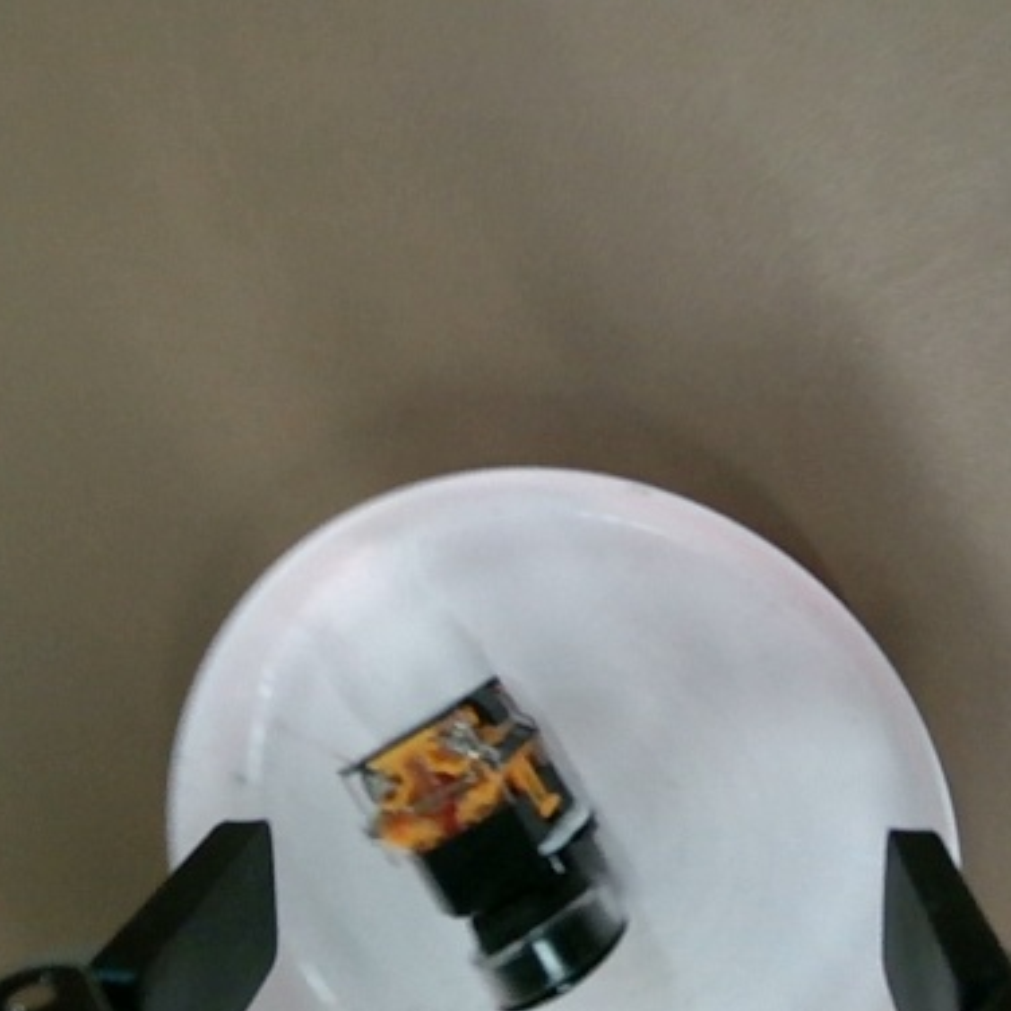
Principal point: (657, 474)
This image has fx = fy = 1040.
Q1. Using the camera axes x right, y forward, z up, what are the x, y, z coordinates of the switch in cm?
A1. (-3.7, 22.4, -7.8)

